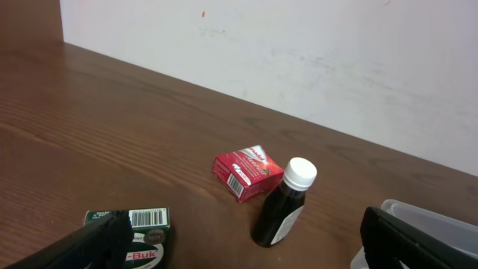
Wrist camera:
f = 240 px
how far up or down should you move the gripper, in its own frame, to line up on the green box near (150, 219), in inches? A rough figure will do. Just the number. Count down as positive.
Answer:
3
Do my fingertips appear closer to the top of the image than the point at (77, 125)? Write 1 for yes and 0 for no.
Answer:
0
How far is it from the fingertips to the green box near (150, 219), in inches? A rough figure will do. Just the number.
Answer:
5
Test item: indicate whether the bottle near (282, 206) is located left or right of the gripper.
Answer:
right
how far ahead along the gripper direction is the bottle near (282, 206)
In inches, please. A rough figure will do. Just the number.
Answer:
5
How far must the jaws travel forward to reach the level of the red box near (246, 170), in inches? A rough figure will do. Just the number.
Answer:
8
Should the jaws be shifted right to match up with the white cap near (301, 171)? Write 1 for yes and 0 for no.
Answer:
1
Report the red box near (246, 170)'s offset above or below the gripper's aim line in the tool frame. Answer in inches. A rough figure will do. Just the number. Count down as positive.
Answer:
5
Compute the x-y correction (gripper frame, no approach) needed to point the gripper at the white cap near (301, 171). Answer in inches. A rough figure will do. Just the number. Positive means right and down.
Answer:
(2, 3)
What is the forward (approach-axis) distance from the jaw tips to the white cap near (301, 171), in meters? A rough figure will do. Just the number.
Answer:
0.13
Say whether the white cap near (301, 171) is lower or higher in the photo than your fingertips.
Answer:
higher
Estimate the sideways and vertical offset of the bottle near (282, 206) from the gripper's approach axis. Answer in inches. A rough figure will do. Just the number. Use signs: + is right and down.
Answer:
(2, 4)
